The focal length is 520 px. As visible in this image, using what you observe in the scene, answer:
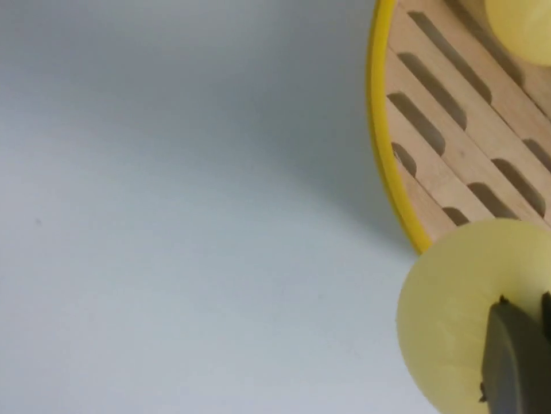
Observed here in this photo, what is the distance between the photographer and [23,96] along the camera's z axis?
301 mm

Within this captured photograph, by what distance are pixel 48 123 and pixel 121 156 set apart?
0.152 ft

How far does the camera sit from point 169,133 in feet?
0.92

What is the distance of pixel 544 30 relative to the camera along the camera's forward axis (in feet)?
0.58

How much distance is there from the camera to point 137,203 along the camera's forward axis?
0.29m

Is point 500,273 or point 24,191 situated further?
point 24,191

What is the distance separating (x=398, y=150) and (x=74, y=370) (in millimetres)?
223

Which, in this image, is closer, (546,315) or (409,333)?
(546,315)

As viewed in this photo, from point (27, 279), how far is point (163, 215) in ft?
0.30

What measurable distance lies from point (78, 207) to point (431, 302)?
0.758ft

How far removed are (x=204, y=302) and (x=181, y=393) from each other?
54 millimetres

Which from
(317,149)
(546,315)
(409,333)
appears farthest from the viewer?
(317,149)

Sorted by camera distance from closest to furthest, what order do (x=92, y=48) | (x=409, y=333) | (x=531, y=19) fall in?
1. (x=409, y=333)
2. (x=531, y=19)
3. (x=92, y=48)

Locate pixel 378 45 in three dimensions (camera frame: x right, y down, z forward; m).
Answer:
(0.036, -0.057, 0.182)

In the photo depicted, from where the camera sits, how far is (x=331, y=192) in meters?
0.26

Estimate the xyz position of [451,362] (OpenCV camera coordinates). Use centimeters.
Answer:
(4.0, 3.6, 11.6)

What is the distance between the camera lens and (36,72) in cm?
29.7

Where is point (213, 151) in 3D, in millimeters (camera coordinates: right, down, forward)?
(-32, -29, 274)

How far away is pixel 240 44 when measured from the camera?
0.871 ft

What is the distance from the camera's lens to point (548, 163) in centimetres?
20.6

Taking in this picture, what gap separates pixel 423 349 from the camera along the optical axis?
0.399 ft

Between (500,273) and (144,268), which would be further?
(144,268)

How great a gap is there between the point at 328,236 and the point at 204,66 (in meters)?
0.11
